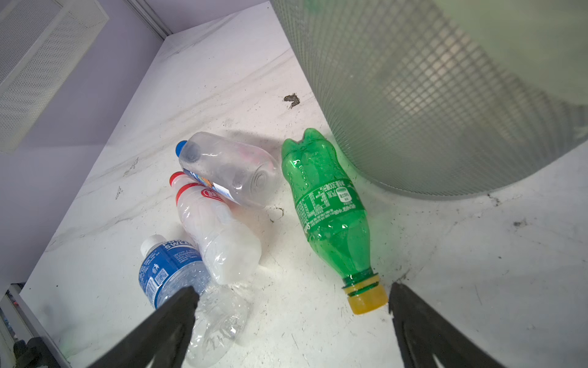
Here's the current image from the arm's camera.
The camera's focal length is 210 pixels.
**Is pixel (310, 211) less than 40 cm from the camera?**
yes

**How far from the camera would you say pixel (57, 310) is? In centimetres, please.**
36.0 cm

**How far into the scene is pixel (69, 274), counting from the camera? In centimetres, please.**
38.5 cm

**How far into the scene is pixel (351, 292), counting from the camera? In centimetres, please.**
16.1 cm

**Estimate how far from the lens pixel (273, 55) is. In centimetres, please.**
38.8 cm

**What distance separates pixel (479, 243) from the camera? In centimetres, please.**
17.2 cm

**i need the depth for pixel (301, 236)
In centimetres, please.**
23.5 cm

